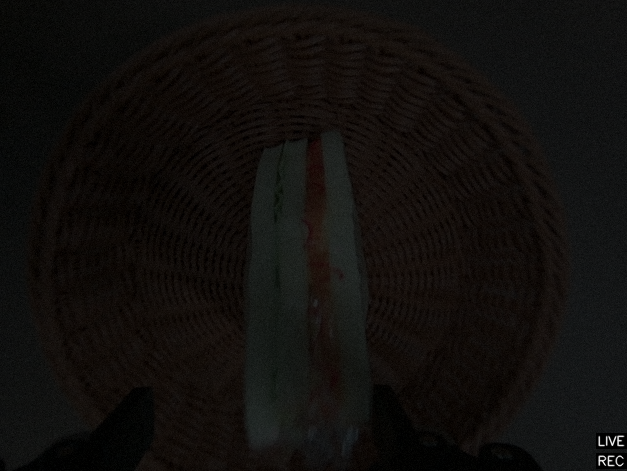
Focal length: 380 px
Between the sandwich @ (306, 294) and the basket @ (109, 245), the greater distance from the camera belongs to the basket.
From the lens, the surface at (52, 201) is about 19.4 cm away.
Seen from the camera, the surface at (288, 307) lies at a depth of 16.7 cm.
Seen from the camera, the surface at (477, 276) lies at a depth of 24.4 cm.
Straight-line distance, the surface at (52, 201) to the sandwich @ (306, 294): 14.0 cm.
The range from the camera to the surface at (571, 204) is 25.8 cm.
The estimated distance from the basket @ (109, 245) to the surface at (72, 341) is 5.8 cm.
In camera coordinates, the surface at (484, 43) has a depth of 23.7 cm.
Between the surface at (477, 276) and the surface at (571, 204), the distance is 8.6 cm.
